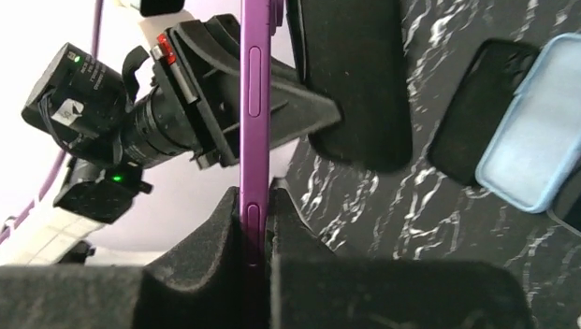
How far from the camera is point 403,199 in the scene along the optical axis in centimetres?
50.5

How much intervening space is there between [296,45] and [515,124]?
10.00 inches

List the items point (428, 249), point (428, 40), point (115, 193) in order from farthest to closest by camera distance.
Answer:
point (428, 40) > point (428, 249) > point (115, 193)

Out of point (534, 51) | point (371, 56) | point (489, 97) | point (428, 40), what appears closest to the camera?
point (371, 56)

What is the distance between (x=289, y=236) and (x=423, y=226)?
1.317 feet

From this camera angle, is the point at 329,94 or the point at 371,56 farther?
the point at 329,94

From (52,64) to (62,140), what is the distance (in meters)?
0.065

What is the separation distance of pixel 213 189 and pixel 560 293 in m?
0.636

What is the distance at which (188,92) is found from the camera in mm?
262

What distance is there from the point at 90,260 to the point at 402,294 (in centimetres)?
82.0

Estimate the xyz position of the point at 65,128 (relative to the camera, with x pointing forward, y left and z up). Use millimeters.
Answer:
(306, 174, 28)

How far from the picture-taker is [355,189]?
60.4 cm

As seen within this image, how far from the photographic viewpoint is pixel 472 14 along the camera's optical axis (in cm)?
47.1

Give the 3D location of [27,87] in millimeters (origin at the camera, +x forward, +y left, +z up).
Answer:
(661, 443, 130)

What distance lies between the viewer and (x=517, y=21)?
0.412 meters

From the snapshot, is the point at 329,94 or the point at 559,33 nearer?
the point at 329,94

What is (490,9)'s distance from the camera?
0.448m

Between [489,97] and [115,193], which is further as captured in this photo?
[489,97]

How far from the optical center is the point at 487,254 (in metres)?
0.385

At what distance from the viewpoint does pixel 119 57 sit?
680mm

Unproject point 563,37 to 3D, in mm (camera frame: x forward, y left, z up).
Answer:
(358, -242, 112)

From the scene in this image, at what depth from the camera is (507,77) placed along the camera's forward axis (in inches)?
15.93

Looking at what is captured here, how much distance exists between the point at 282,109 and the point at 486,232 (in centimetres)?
25.6
